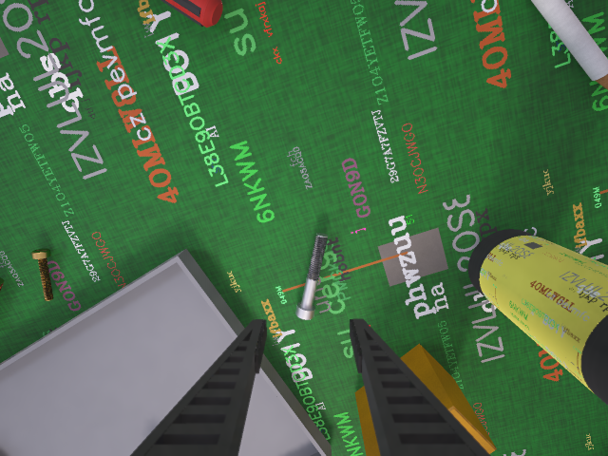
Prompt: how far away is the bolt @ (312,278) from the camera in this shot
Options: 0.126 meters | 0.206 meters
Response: 0.206 meters

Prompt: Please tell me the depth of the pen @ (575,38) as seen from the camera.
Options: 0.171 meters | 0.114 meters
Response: 0.171 meters

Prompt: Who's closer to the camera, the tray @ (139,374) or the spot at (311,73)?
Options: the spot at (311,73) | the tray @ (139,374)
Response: the spot at (311,73)

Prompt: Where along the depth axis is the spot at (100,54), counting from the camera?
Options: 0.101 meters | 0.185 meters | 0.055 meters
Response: 0.185 meters

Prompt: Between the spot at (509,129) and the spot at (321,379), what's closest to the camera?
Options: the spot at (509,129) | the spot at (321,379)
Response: the spot at (509,129)

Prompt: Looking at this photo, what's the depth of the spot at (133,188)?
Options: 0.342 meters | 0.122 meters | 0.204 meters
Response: 0.204 meters

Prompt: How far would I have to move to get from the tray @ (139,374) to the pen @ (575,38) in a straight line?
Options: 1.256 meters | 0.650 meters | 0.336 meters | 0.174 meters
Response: 0.336 meters

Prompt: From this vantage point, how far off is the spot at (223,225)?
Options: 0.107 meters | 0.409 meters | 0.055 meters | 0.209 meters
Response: 0.209 meters

